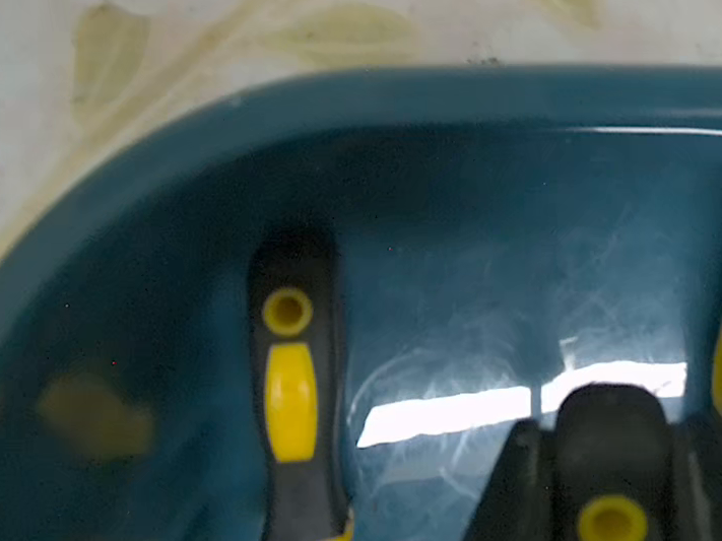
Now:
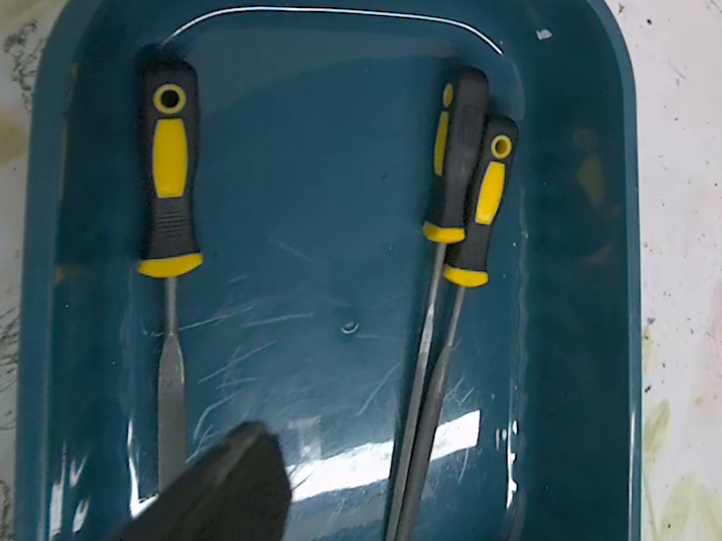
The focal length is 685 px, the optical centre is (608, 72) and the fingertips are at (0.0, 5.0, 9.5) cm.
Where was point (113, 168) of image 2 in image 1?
[216, 404]
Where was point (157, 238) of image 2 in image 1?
[281, 515]
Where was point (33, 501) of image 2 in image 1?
out of view
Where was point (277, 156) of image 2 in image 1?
[463, 363]
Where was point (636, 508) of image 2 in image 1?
out of view
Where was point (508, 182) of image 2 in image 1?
out of view
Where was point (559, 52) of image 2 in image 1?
out of view
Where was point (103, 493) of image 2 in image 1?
out of view
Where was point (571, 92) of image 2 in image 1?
out of view
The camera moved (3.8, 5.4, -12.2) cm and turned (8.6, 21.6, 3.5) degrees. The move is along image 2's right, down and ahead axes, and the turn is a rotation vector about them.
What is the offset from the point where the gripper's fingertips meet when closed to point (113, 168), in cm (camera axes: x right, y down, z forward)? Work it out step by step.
Match in image 1: (216, 404)
Lens distortion: small
With the camera's turn undone = (216, 404) rotated by (-8.6, -21.6, -3.5) degrees = (-301, 770)
Parallax in y = 770 - 168 = 602 px
Pixels from centre = 770 - 72 = 698 px
Depth = (focal length · move down - pixels from centre · move ahead) / parallax = (685 · 5.4 - 698 · (-12.2)) / 602 = (3699 - (-8515.6)) / 602 = 12214.6 / 602 = 20.3 cm
Right of the camera = (x - centre x) · depth / focal length = (113 - 608) · 20.3 / 685 = -14.7 cm
Down from the camera = (y - centre y) · depth / focal length = (168 - 72) · 20.3 / 685 = 2.8 cm
From the fingertips = (right, down, depth) - fingertips = (-14.7, 2.8, 20.3) - (0.0, 5.0, 9.5) = (-14.7, -2.2, 10.8) cm
Between the fingers? no
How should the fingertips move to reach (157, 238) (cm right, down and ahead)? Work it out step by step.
Match in image 1: (281, 515)
Lens distortion: small
With the camera's turn undone = (281, 515) rotated by (-8.6, -21.6, -3.5) degrees = (-175, 920)
Parallax in y = 920 - 238 = 682 px
Pixels from centre = 920 - 72 = 848 px
Depth = (focal length · move down - pixels from centre · move ahead) / parallax = (685 · 5.4 - 848 · (-12.2)) / 682 = (3699 - (-10345.6)) / 682 = 14044.6 / 682 = 20.6 cm
Right of the camera ≈ -13.6 cm
Down from the camera ≈ 4.7 cm
From the fingertips = (right, down, depth) - fingertips = (-13.6, 4.7, 20.6) - (0.0, 5.0, 9.5) = (-13.6, -0.3, 11.1) cm
Between the fingers? no
